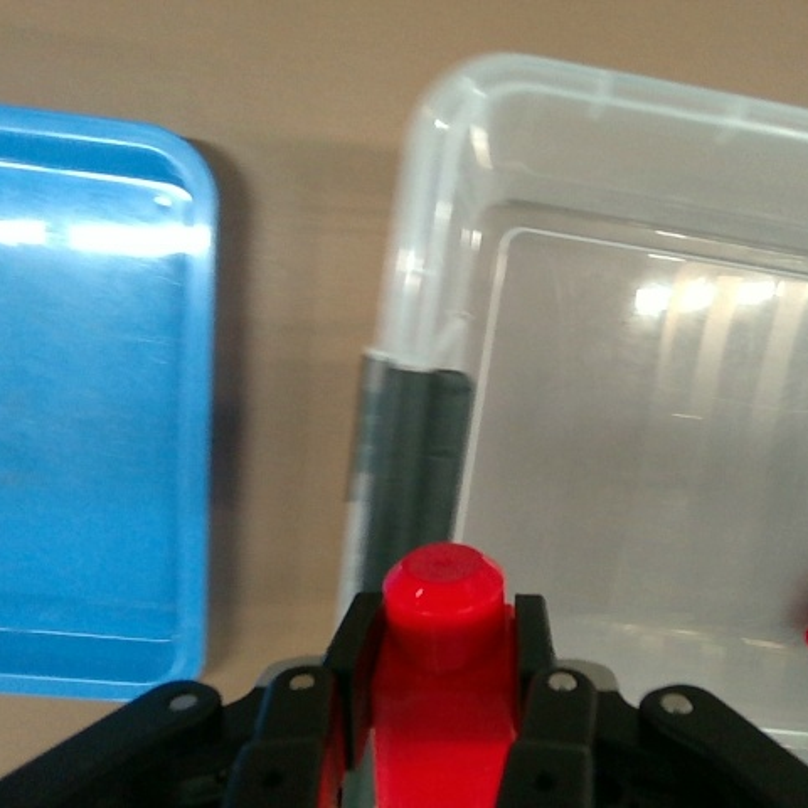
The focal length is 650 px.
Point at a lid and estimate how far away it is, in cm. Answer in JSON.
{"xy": [81, 217], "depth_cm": 36.0}
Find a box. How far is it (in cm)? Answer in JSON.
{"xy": [635, 391], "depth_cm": 39.5}
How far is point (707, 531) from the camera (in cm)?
41.7
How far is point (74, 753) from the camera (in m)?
0.096
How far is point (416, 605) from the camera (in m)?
0.133
